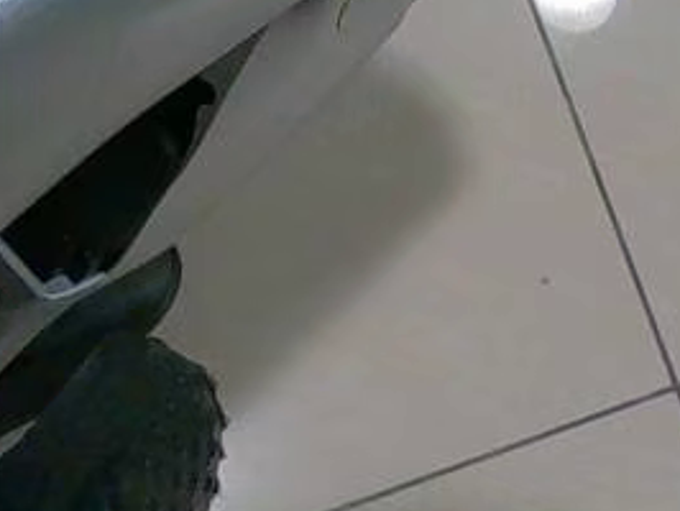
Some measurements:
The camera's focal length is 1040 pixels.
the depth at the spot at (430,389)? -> 53.3 centimeters
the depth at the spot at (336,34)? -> 29.5 centimeters
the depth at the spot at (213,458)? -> 10.2 centimeters
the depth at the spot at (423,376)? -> 53.4 centimeters
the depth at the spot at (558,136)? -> 57.0 centimeters
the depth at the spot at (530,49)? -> 58.1 centimeters
